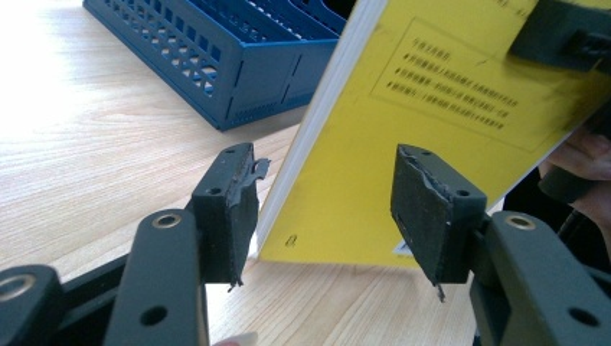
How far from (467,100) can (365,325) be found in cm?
15.6

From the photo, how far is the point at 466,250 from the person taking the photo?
81 mm

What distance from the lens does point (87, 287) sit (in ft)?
0.212

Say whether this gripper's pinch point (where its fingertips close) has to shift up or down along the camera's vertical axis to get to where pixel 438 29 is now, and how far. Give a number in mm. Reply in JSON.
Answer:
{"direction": "up", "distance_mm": 54}

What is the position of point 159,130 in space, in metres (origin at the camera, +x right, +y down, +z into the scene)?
(-0.128, -0.037, 0.272)

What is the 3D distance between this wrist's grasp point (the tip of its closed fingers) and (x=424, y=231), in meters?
0.041

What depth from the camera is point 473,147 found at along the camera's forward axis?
17.2 cm

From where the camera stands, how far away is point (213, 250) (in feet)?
0.267

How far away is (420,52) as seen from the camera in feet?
0.428

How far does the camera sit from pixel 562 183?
0.682 ft

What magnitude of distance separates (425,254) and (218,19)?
0.418 m

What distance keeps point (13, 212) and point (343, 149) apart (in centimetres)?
19.2

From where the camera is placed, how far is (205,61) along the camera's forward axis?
0.287 metres

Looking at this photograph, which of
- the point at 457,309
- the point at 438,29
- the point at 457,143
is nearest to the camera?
the point at 438,29

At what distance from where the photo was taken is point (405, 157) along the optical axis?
10.2cm

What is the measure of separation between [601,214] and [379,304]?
165mm

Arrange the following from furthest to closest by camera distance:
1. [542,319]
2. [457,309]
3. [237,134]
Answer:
1. [237,134]
2. [457,309]
3. [542,319]

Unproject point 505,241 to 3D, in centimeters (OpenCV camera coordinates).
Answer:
(4.2, 1.4, 6.6)

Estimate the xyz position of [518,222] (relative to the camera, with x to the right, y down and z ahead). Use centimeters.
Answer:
(4.9, 1.1, 7.2)

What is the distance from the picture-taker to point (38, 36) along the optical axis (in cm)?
29.9

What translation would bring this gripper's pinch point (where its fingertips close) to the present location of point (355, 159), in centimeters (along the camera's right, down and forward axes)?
(2.0, -0.2, 5.1)

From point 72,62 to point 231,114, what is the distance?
15.6 cm

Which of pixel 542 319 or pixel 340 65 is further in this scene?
pixel 340 65

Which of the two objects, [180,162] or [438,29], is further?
[180,162]

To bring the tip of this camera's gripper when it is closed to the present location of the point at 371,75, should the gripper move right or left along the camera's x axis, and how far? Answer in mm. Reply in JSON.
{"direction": "right", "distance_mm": 23}

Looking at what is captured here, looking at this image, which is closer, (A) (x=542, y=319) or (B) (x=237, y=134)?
(A) (x=542, y=319)

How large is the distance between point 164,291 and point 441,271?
0.226ft
